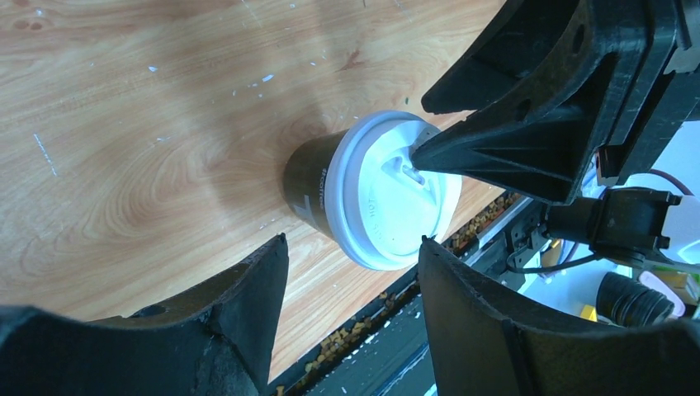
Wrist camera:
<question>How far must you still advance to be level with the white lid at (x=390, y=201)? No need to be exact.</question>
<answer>4 centimetres</answer>
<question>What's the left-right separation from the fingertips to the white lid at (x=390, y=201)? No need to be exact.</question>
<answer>right by 2 centimetres</answer>
